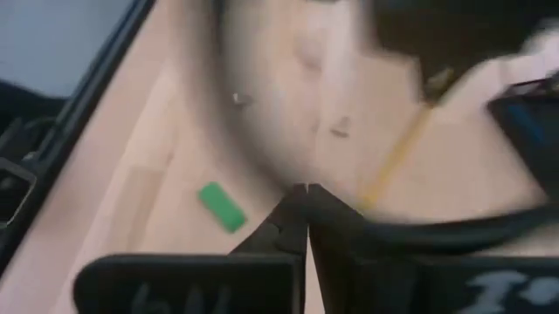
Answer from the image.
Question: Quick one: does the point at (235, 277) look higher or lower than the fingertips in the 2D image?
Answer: lower

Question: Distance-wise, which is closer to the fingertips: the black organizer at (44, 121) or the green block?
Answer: green block

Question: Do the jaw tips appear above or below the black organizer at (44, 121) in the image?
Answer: below

